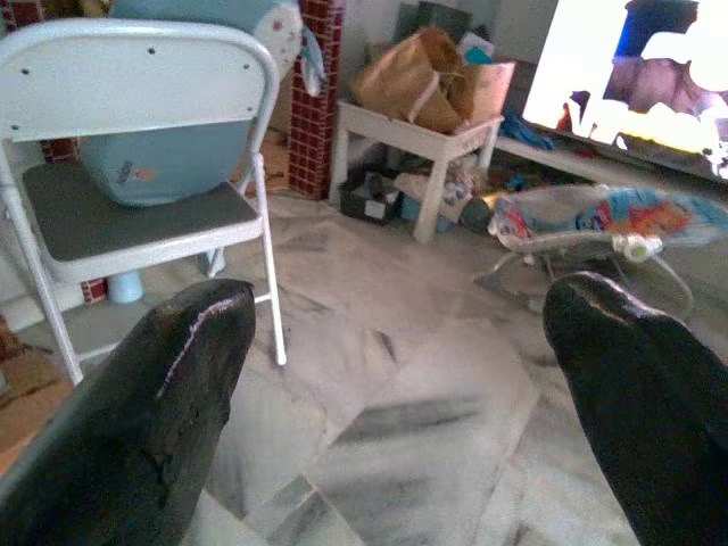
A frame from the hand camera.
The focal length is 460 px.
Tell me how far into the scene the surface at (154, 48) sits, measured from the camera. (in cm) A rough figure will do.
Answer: Close to 63 centimeters.
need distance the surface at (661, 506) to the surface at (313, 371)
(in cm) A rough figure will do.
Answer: Around 108 centimeters.
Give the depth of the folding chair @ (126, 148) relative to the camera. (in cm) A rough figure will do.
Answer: About 75 centimeters.
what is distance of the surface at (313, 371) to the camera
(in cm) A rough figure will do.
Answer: That's 111 centimeters.
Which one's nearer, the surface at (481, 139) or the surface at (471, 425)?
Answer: The surface at (471, 425) is the nearer one.
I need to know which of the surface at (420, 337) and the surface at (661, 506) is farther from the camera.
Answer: The surface at (420, 337) is the farther one.
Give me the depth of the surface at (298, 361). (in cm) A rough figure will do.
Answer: Roughly 114 centimeters from the viewpoint.
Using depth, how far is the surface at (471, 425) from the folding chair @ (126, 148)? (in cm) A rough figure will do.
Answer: Best guess: 88 centimeters.
